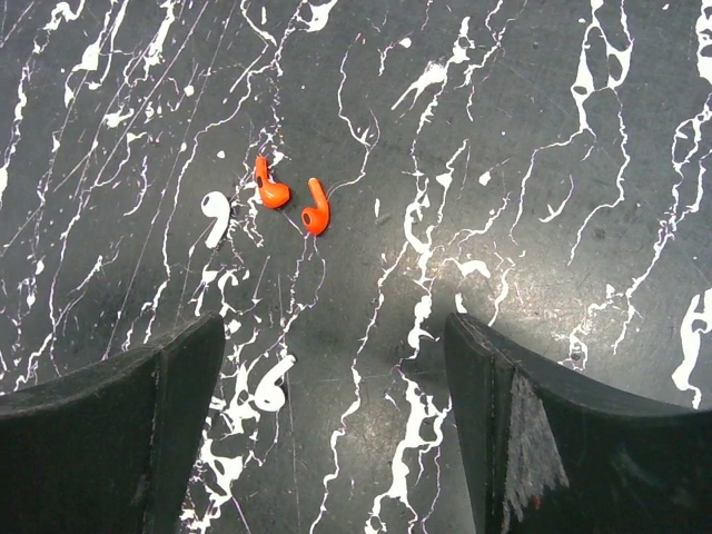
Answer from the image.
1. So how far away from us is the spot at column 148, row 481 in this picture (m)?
0.090 m
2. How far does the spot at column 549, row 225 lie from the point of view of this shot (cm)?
22.4 cm
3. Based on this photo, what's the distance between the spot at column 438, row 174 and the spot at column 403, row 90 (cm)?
5.2 cm
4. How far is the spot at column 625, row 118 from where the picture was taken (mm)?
220 mm
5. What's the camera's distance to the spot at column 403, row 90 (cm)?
24.4 cm
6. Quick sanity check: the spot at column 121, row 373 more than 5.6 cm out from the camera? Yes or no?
Yes
